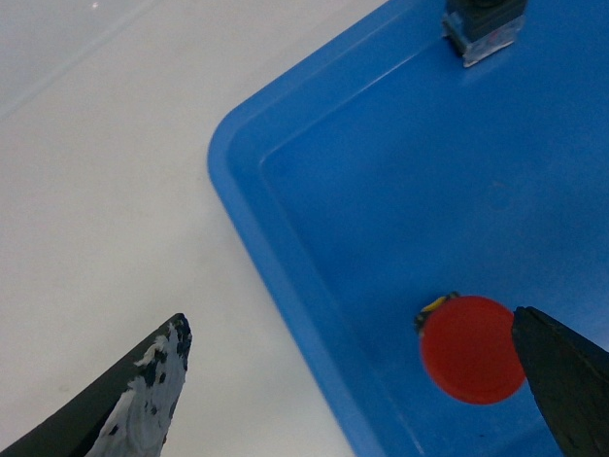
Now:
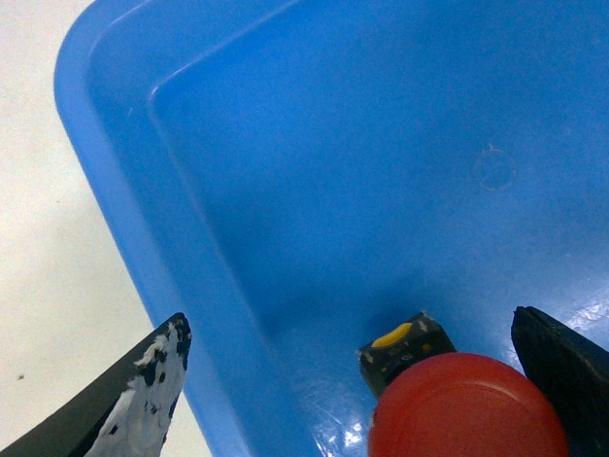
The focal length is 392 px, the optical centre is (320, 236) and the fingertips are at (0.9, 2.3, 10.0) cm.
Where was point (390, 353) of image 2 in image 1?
[432, 314]
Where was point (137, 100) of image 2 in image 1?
[253, 168]
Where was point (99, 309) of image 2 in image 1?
[233, 307]
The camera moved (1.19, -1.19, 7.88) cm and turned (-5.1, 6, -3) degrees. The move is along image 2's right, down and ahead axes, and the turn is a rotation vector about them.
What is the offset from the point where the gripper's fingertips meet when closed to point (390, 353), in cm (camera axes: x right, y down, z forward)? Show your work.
Match in image 1: (432, 314)
Lens distortion: small
With the camera's turn undone = (432, 314) rotated by (5.1, -6, 3) degrees = (384, 281)
Parallax in y = 281 − 353 = -72 px
Pixels from centre = 281 − 236 = 45 px
Depth = (focal length × move down − pixels from centre × move ahead) / parallax = (392 × (-1.19) − 45 × 7.88) / (-72) = (-466.48 − 354.6) / (-72) = -821.08 / (-72) = 11.4 cm
Right of the camera = (x − centre x) × depth / focal length = (390 − 320) × 11.4 / 392 = 2.0 cm
Down from the camera = (y − centre y) × depth / focal length = (353 − 236) × 11.4 / 392 = 3.4 cm
Offset = (right, down, depth) − fingertips = (2.0, 3.4, 11.4) − (0.9, 2.3, 10.0) = (1.1, 1.1, 1.4) cm
If I closed now, would that point be between the fingertips? maybe
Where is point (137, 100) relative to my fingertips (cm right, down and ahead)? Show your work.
Match in image 1: (253, 168)
Lens distortion: small
With the camera's turn undone = (253, 168) rotated by (5.1, -6, 3) degrees = (213, 125)
Parallax in x = 213 − 137 = 76 px
Pixels from centre = 213 − 320 = -107 px
Depth = (focal length × move right − pixels from centre × move ahead) / parallax = (392 × 1.19 − (-107) × 7.88) / 76 = (466.48 − (-843.16)) / 76 = 1309.64 / 76 = 17.2 cm
Right of the camera = (x − centre x) × depth / focal length = (137 − 320) × 17.2 / 392 = -8.0 cm
Down from the camera = (y − centre y) × depth / focal length = (100 − 236) × 17.2 / 392 = -6.0 cm
Offset = (right, down, depth) − fingertips = (-8.0, -6.0, 17.2) − (0.9, 2.3, 10.0) = (-8.9, -8.3, 7.2) cm
If I closed now, would that point be between the fingertips? no
